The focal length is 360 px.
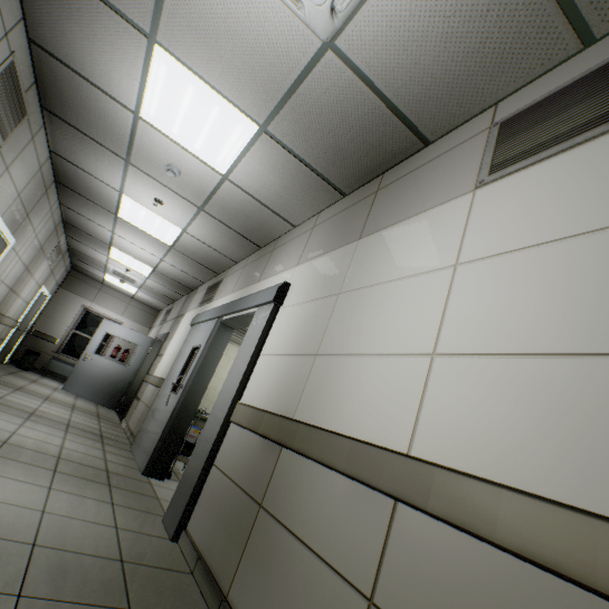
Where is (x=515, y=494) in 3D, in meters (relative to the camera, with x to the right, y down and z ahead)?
(0.64, 0.57, 1.08)

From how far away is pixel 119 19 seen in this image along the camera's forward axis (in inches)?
104

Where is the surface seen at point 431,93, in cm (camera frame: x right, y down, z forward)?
(82, -135, 231)

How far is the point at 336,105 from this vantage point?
264cm

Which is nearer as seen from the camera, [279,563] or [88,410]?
[279,563]

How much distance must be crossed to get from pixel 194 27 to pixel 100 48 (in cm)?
106

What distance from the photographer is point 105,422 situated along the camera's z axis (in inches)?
273

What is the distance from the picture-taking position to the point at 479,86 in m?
2.17

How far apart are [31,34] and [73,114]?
0.90 meters

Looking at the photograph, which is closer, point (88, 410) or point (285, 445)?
point (285, 445)

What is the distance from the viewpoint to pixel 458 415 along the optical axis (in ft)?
4.64

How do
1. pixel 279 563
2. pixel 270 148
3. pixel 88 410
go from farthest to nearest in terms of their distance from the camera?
pixel 88 410 > pixel 270 148 > pixel 279 563

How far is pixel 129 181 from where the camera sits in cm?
484

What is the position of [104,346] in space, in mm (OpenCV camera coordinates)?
(-6693, 1427, 11931)

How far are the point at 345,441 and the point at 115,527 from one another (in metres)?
2.04

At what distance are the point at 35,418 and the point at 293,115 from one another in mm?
5254

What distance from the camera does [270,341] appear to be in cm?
329

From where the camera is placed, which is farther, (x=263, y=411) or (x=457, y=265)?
(x=263, y=411)

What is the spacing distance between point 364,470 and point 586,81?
2.11 m

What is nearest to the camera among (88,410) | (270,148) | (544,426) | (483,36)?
(544,426)

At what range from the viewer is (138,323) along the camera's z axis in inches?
490

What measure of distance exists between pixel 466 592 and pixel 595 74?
2238 mm

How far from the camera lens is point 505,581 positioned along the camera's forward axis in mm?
1037
